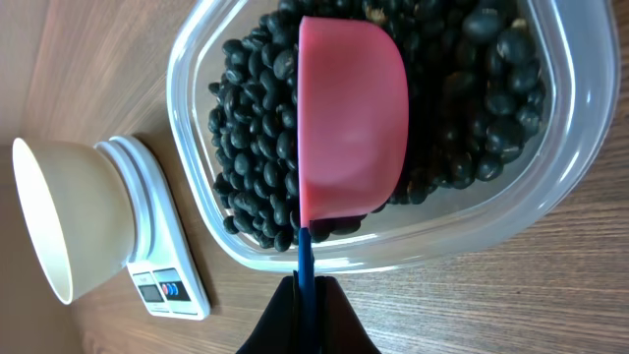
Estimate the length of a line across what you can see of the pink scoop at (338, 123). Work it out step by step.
Real span ≈ 3.5 cm
Endpoints: (298, 123), (408, 123)
Span in the image = 408 - 298 = 110 px
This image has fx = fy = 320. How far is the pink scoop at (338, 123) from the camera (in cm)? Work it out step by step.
Depth = focal length · real span / span in the image = 320 · 3.5 / 110 = 10.2 cm
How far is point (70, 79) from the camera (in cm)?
47.7
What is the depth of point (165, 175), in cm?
34.2
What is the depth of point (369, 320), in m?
0.205
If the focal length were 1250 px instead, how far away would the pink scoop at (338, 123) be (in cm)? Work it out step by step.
Depth = focal length · real span / span in the image = 1250 · 3.5 / 110 = 39.8 cm
